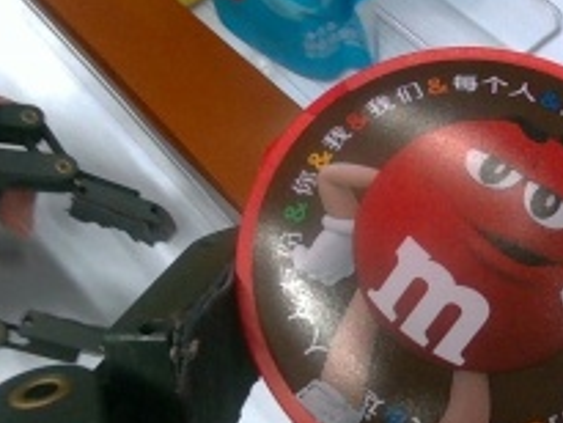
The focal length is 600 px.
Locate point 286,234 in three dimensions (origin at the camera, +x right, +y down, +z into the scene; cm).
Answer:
(0.1, 0.3, 8.6)

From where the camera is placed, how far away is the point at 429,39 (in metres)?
0.331

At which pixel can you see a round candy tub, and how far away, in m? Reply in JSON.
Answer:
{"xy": [479, 273], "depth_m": 0.079}

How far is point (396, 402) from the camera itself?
0.076 m

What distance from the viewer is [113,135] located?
1.085 feet

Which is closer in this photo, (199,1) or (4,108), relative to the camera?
(4,108)

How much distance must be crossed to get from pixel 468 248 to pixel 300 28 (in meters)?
0.229

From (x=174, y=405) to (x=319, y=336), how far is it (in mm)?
21

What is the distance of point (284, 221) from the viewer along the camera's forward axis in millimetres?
87

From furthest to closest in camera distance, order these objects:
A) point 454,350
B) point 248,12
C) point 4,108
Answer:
point 248,12 → point 4,108 → point 454,350

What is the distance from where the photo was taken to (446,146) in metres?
0.086

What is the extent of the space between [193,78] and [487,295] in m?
0.205

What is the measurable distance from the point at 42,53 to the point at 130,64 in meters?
0.119

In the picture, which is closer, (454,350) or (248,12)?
(454,350)

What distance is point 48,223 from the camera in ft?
1.021

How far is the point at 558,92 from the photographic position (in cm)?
8.4

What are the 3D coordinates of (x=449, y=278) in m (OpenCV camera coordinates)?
(0.023, 0.009, 0.080)

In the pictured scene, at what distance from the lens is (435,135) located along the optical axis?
8.7cm
